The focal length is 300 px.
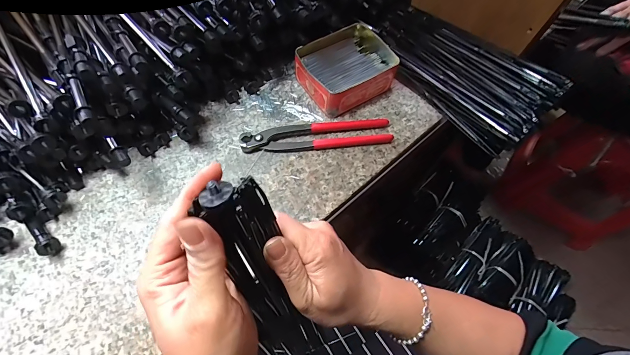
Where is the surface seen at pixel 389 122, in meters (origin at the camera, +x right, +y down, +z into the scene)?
(0.104, -0.076, 0.422)

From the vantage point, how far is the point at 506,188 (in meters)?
1.24

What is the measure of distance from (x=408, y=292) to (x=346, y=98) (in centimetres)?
25.2

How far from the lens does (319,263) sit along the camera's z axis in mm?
211

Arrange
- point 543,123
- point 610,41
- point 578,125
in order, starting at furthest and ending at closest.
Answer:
point 543,123, point 578,125, point 610,41

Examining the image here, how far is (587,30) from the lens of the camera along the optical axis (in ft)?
1.48

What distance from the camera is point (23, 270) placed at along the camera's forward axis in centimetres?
31.7

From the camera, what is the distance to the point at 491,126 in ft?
1.32

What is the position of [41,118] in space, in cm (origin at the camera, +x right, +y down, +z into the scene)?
(-27.3, -5.9, 30.3)

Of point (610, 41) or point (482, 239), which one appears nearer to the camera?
point (610, 41)

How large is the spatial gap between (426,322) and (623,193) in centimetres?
119.9

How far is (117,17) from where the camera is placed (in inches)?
13.83

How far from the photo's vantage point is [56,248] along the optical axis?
12.58 inches

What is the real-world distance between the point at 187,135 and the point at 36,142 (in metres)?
0.14

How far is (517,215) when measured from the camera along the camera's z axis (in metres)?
1.27

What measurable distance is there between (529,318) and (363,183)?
89.5cm

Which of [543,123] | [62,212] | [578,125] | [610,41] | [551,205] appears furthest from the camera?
[543,123]

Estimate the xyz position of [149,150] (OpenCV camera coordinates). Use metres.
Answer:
(-0.206, -0.034, 0.378)

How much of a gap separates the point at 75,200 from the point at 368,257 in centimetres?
90.7

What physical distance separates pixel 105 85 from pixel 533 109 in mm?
510

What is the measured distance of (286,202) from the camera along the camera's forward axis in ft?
1.19

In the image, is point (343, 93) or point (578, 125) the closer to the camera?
point (343, 93)

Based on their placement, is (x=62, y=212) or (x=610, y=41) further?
(x=610, y=41)
